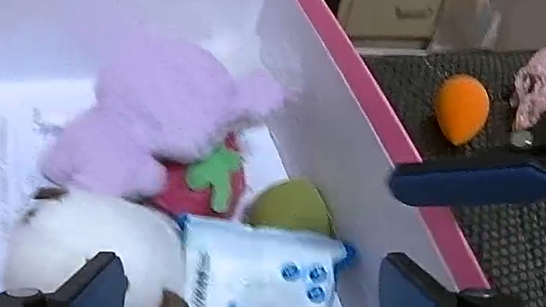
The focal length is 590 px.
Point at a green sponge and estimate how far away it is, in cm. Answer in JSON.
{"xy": [290, 204], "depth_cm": 29.6}
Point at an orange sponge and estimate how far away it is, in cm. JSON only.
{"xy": [463, 107], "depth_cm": 40.2}
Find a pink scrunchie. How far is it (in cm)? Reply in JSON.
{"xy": [541, 82], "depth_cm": 43.0}
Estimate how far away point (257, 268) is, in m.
0.265
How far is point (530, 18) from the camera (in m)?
1.222
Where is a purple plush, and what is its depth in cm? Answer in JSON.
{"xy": [160, 114], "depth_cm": 28.1}
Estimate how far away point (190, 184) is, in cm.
29.7
